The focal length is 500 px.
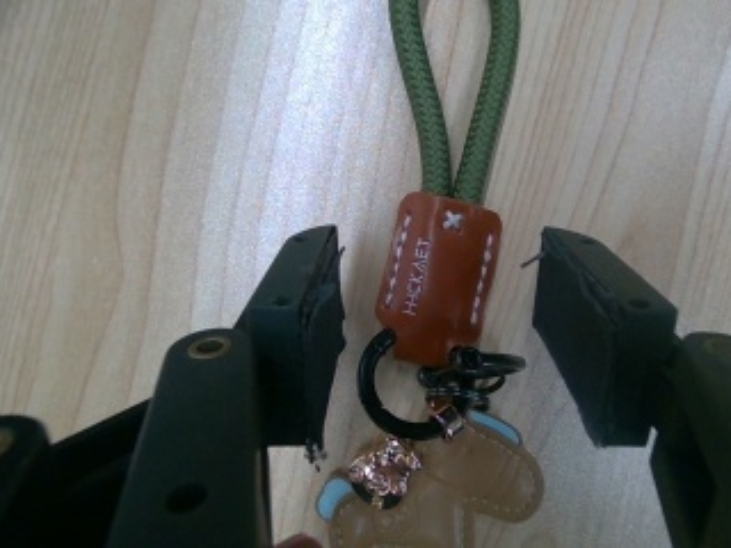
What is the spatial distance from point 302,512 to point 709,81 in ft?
0.502

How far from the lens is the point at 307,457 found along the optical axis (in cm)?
13.0

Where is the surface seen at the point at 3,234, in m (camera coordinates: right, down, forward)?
(-0.092, -0.010, 0.134)

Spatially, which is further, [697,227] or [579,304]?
[697,227]

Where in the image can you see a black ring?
[391,380]

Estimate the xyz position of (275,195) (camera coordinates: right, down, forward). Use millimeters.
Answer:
(-23, -20, 128)

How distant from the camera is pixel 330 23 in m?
0.124

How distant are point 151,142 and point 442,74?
2.95 inches

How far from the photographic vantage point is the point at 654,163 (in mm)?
119

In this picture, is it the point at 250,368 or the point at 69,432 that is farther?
the point at 69,432

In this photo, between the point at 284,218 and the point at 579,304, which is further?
the point at 284,218

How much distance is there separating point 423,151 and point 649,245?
0.063m

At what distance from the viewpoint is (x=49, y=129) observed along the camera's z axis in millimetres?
132

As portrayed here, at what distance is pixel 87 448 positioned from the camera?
6.8 cm

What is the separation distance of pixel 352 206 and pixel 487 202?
0.112 feet

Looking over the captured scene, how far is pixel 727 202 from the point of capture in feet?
0.387

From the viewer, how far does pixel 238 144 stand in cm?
12.8

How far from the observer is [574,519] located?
12.7cm
